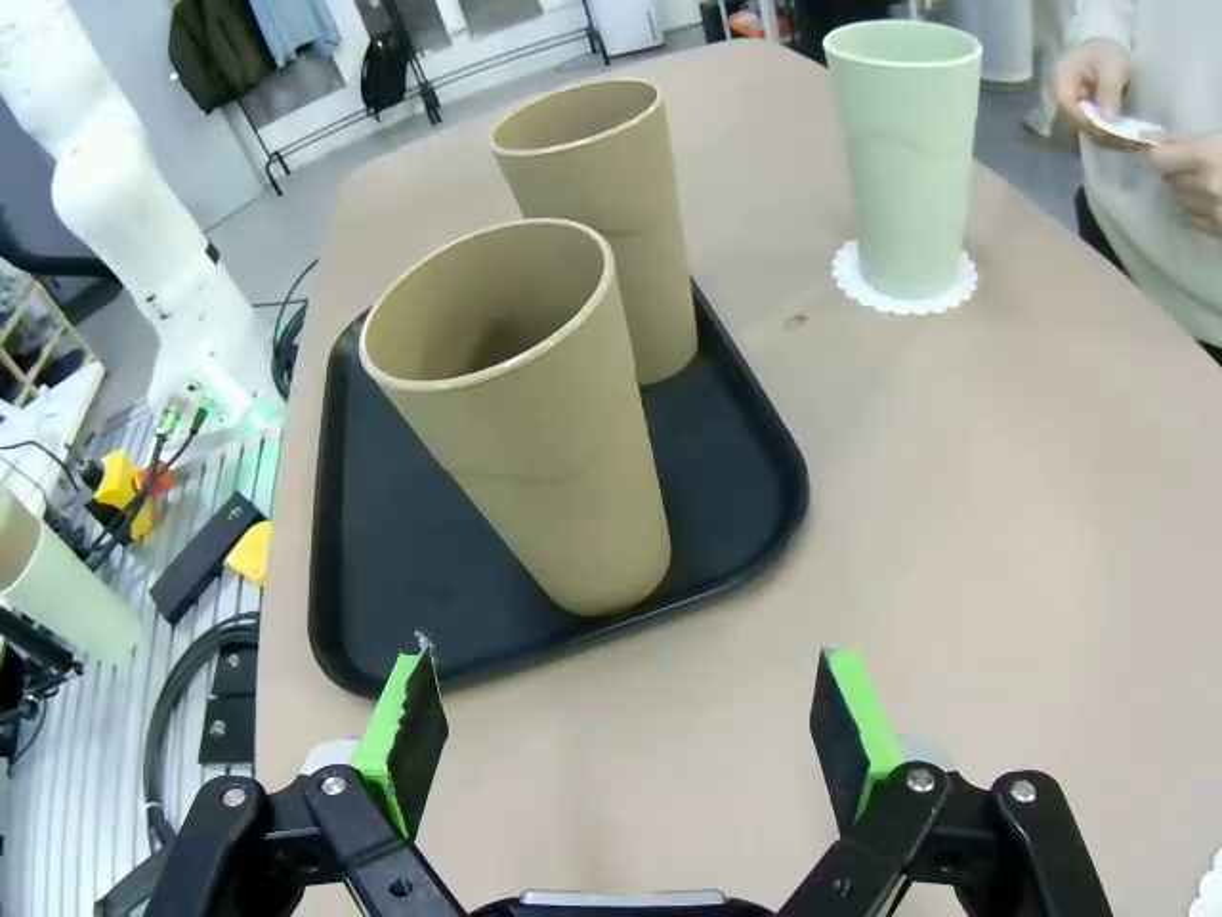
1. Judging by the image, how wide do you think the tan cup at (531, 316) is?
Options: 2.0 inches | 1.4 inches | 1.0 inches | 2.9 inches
2.9 inches
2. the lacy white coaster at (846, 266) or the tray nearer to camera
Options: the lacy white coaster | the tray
the tray
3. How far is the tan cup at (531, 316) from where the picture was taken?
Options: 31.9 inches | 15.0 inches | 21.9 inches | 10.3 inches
10.3 inches
